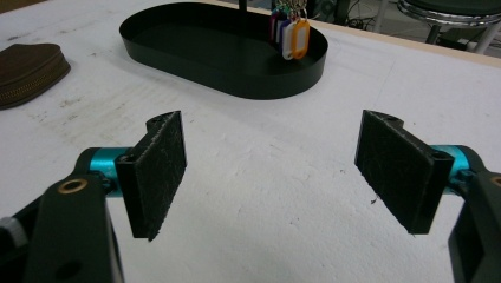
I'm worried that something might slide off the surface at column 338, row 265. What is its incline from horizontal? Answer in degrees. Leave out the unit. 0
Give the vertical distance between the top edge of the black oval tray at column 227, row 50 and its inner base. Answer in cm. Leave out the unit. 3
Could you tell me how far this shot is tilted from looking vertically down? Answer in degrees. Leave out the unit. 44
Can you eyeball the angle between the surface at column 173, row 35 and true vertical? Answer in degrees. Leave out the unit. 89
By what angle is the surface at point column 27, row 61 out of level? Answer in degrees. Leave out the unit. 1
